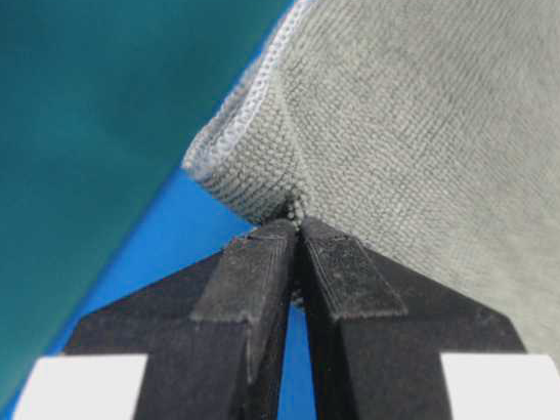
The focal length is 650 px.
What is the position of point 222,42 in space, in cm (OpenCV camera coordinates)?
(-2.3, -6.7, 26.3)

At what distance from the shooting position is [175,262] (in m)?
0.237

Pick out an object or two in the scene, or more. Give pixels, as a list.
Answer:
- towel [447, 123]

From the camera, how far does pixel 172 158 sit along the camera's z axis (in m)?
0.253

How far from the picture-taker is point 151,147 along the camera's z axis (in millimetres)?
250

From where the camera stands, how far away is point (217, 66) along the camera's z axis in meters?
0.262

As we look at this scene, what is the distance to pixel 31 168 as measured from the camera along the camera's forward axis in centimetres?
23.3

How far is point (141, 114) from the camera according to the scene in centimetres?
24.8

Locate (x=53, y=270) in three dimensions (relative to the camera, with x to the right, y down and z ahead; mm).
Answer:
(-82, 22, 236)

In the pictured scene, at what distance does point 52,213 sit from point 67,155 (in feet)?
0.072

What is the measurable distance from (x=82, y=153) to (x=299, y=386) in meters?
0.115

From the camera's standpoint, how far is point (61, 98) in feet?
0.763

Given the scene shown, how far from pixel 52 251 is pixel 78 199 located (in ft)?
0.069

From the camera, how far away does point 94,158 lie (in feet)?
0.793

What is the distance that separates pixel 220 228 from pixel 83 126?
0.063 m
